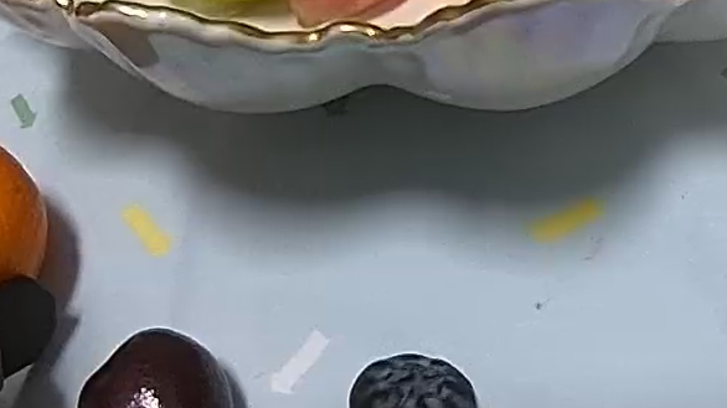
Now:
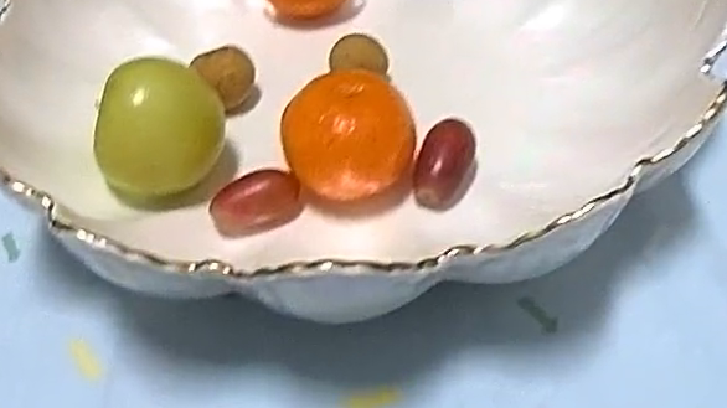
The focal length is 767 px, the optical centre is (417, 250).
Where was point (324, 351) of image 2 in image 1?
[488, 162]
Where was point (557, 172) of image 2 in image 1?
out of view
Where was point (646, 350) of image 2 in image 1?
out of view
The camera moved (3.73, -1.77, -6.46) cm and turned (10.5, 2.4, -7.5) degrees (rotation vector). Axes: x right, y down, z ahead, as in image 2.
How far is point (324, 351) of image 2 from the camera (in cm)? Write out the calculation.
In image 1: (488, 162)
Lens distortion: small
Corrected for the turn = (488, 162) rotated by (-10.5, -2.4, 7.5) degrees = (457, 311)
Shift in x = 457 - 324 = 133 px
Pixels from centre = 457 - 417 = 40 px
Depth = (focal length * move right - pixels from centre * move ahead) / shift = (767 * 3.73 - 40 * (-6.46)) / 133 = (2860.91 - (-258.4)) / 133 = 3119.31 / 133 = 23.5 cm
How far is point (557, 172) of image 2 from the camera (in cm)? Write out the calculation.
In image 1: out of view, so can't triangulate
Depth ≈ 26.2 cm
